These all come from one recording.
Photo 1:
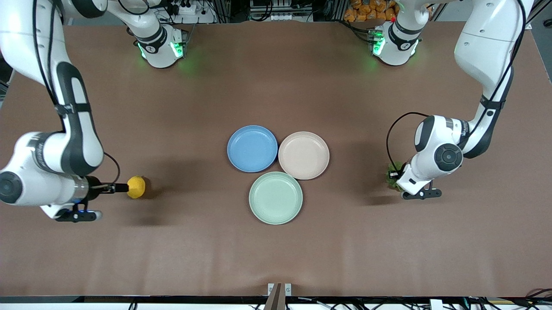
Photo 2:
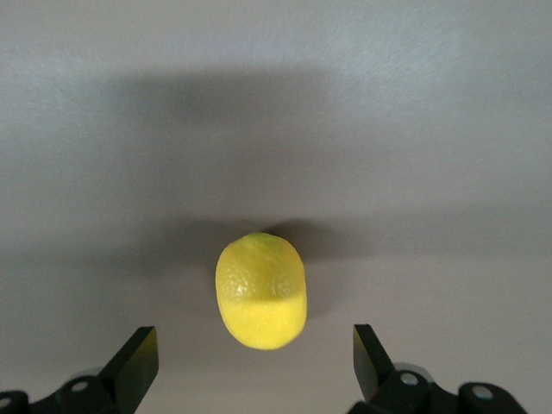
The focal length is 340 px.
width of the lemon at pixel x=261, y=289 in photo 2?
Maybe 6.0cm.
